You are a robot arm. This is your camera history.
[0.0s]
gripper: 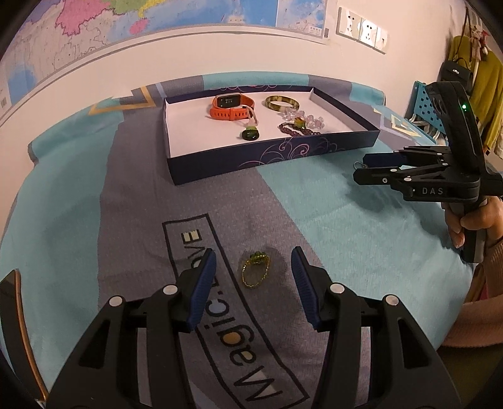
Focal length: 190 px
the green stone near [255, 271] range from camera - 12.8 cm
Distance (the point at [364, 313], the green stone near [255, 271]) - 8.0 cm
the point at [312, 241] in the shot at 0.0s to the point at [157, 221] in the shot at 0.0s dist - 12.8 cm
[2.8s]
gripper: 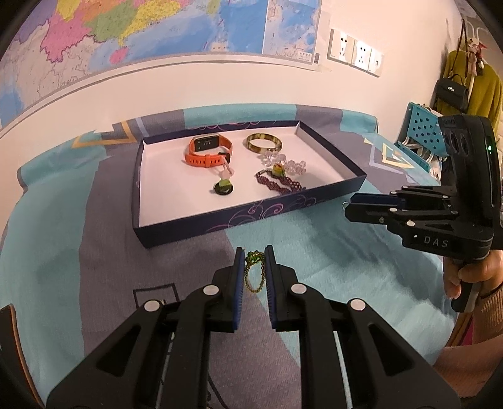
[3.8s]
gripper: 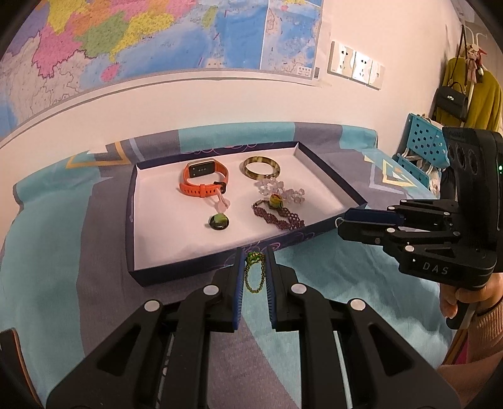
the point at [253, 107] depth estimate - 36.2 cm
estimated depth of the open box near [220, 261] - 17.3 cm
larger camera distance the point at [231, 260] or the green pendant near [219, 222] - the green pendant near [219, 222]
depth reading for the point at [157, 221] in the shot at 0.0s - 14.6 cm
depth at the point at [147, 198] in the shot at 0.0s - 16.1 cm
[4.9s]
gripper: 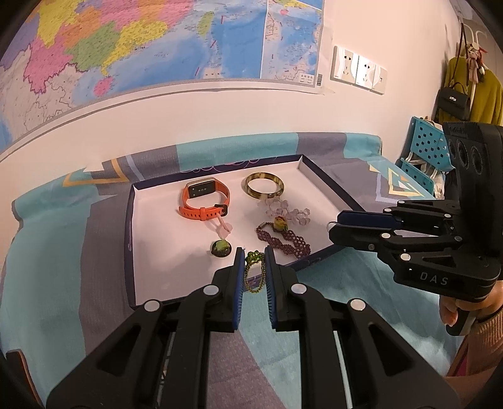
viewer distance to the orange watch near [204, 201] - 26.8 cm
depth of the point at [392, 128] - 55.5 cm
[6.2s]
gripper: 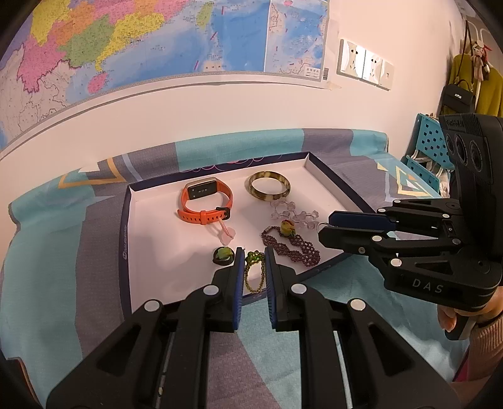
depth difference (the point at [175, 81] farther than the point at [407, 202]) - 9.8 cm
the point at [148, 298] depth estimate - 14.8 cm
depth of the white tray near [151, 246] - 19.3 cm
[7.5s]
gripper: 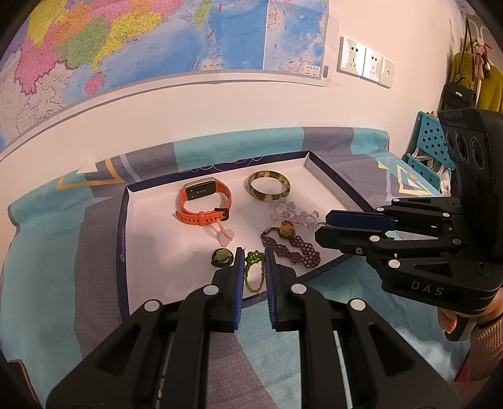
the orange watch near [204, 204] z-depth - 24.5 cm
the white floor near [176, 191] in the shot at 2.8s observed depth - 22.1 cm
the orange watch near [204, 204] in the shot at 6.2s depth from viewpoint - 24.8 cm
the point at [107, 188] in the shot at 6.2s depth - 26.5 cm
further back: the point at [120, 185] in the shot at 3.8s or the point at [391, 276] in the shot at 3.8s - the point at [120, 185] in the shot at 3.8s
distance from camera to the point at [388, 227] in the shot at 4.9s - 13.7 cm
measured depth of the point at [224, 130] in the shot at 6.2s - 32.4 cm
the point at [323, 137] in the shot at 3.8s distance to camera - 46.3 cm
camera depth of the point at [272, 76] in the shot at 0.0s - 35.9 cm
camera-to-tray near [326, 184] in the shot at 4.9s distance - 30.1 cm
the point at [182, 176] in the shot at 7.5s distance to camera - 25.2 cm
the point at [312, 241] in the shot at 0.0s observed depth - 14.6 cm
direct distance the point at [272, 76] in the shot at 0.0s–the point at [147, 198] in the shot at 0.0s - 36.8 cm
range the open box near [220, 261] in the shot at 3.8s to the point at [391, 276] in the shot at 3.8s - 21.0 cm
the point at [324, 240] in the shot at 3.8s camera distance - 22.3 cm
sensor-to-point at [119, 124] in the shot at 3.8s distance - 26.6 cm
